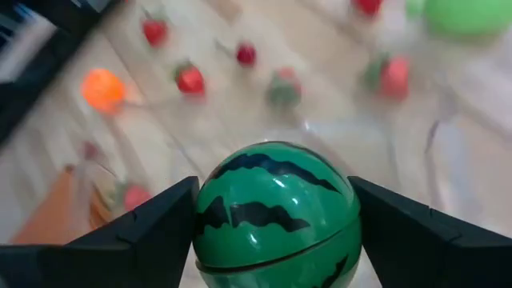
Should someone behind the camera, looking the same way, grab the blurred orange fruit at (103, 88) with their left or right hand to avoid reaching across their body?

left

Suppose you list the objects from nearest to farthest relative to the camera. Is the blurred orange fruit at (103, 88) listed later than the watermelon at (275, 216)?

yes

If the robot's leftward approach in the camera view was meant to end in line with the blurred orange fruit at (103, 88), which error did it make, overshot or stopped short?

stopped short

